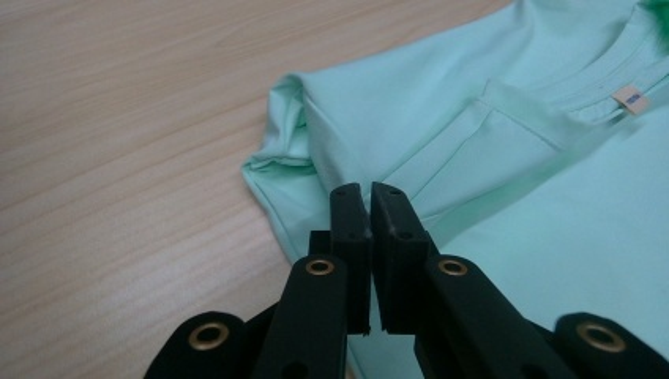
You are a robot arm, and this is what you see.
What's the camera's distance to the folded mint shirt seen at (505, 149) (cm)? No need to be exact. About 15 cm
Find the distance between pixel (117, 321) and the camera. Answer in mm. About 115 mm
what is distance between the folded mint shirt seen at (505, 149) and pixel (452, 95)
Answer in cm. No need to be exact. About 4 cm
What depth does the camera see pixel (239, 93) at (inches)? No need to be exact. About 7 in
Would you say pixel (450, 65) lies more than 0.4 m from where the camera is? No
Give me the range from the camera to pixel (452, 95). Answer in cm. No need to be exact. About 17 cm
